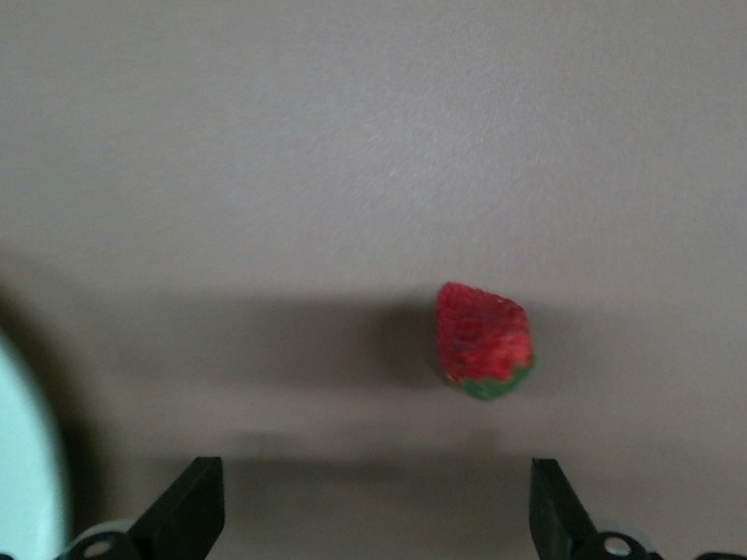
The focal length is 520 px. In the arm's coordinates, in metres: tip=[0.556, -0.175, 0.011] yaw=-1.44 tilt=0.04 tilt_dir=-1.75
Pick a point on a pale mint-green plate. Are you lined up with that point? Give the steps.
Pale mint-green plate: at (23, 515)
Going straight down, the gripper lands at: (379, 445)
Offset right in the picture ≈ -0.115 m
Offset up in the picture ≈ -0.014 m
Picture right, in the arm's axes = (cos(yaw), sin(yaw)) = (cos(-1.44), sin(-1.44)) = (0.130, -0.991)
Picture up, in the arm's axes = (-sin(yaw), cos(yaw)) = (0.991, 0.130)
Move = offset right × picture right + offset up × picture up = -0.115 × (0.130, -0.991) + (-0.014) × (0.991, 0.130) = (-0.029, 0.112) m
Goal = tip + move = (0.556, -0.175) + (-0.029, 0.112) = (0.527, -0.063) m
Distance to move = √((-0.029)² + 0.112²) = 0.116 m
Lined up (within 0.02 m)? 0.116 ≥ 0.02, so no
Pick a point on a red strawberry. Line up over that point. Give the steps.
Red strawberry: at (482, 328)
Going straight down, the gripper lands at: (379, 445)
Offset right in the picture ≈ 0.032 m
Offset up in the picture ≈ 0.048 m
Picture right, in the arm's axes = (cos(yaw), sin(yaw)) = (cos(-1.44), sin(-1.44)) = (0.130, -0.991)
Picture up, in the arm's axes = (-sin(yaw), cos(yaw)) = (0.991, 0.130)
Move = offset right × picture right + offset up × picture up = 0.032 × (0.130, -0.991) + 0.048 × (0.991, 0.130) = (0.052, -0.025) m
Goal = tip + move = (0.556, -0.175) + (0.052, -0.025) = (0.608, -0.200) m
Distance to move = √(0.052² + (-0.025)²) = 0.058 m
Lined up before moving (within 0.02 m)? 0.058 ≥ 0.02, so no
